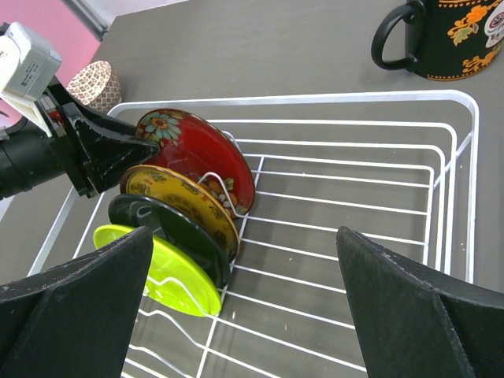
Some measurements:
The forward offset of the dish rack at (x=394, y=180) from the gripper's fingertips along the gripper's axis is 14.7cm.
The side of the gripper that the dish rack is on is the right.
